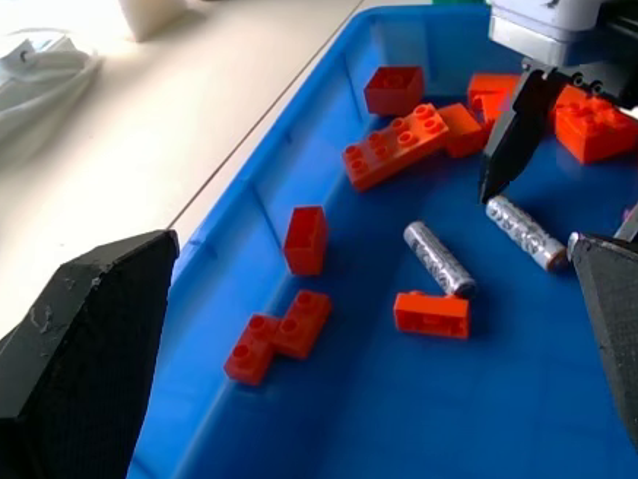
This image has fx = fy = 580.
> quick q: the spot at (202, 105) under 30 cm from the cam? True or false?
False.
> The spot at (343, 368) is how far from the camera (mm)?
240 mm from the camera.
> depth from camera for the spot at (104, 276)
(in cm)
It's about 7.3 cm away.
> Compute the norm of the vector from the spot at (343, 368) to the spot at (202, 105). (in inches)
roughly 10.4 in
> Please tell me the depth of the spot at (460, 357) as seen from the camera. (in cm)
I'd say 23.2 cm.
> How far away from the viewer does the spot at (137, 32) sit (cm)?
Close to 54.5 cm.
